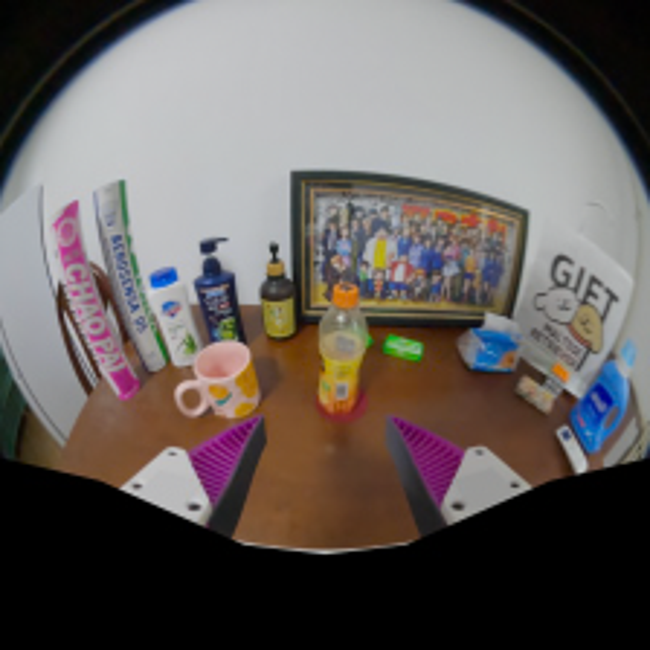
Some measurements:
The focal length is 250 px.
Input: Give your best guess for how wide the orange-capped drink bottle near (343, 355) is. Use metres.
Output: 0.056 m
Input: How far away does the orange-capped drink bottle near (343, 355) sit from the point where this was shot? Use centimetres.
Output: 32.4 cm
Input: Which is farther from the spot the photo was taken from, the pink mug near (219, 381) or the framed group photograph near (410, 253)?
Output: the framed group photograph
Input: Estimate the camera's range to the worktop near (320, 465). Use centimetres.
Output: 32.1 cm
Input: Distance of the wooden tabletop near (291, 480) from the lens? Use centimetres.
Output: 30.0 cm
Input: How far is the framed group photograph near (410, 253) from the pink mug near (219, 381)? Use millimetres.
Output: 471 mm
